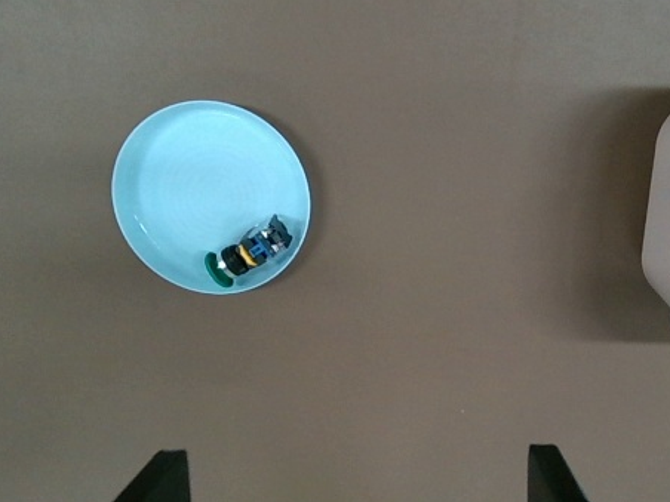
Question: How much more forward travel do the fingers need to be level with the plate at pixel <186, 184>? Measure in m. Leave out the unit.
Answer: 0.393

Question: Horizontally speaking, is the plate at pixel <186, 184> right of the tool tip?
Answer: no

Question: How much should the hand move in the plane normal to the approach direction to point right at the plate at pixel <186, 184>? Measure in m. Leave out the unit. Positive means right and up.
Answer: [-0.194, 0.083]

